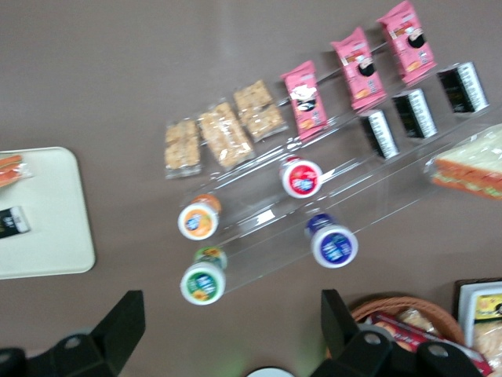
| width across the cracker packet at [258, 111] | 6.5 cm |
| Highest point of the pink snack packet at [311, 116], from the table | 6.8 cm |
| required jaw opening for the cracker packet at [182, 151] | 6.5 cm |
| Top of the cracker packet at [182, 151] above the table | 6.0 cm |
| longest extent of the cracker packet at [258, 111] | 10.2 cm |
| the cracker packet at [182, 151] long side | 10.5 cm |
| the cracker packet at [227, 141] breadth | 7.4 cm |
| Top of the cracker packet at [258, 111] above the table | 5.8 cm |
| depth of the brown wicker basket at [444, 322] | 60.9 cm |
